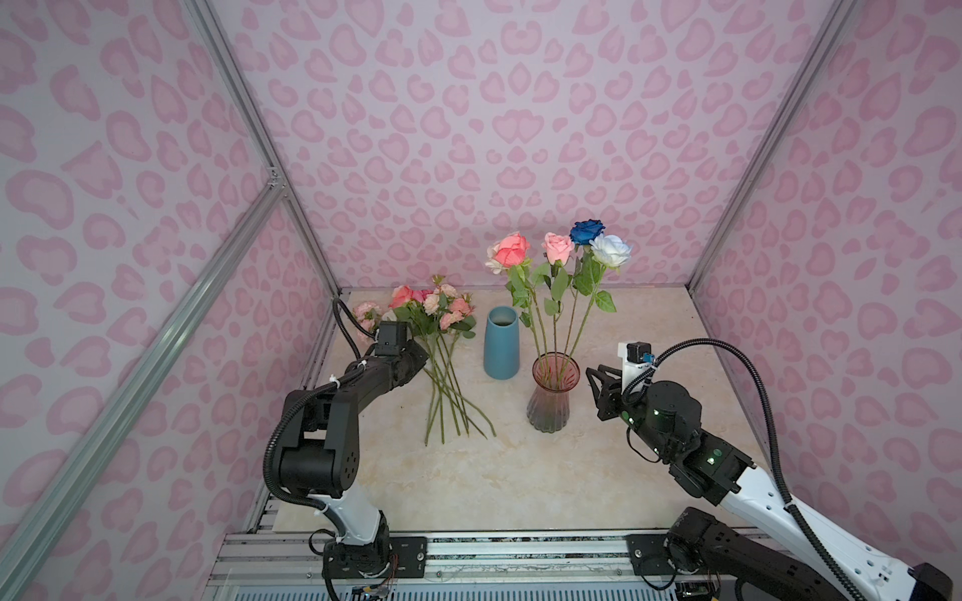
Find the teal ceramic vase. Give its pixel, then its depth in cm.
(501, 341), 91.2 cm
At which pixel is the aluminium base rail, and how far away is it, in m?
(417, 566), 0.735 m
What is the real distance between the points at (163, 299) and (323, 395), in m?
0.38
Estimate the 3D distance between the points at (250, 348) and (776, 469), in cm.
102.5
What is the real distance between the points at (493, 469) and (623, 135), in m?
0.85
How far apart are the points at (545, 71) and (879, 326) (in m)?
0.81
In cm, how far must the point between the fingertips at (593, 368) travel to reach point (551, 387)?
9.0
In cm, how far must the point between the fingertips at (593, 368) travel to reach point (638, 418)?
14.6
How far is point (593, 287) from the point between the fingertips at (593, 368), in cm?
16.0
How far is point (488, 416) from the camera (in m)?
0.95
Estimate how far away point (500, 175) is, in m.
0.98
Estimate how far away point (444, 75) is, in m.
0.81
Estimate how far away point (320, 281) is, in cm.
119.5
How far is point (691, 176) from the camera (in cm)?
98.0
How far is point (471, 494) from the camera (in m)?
0.83
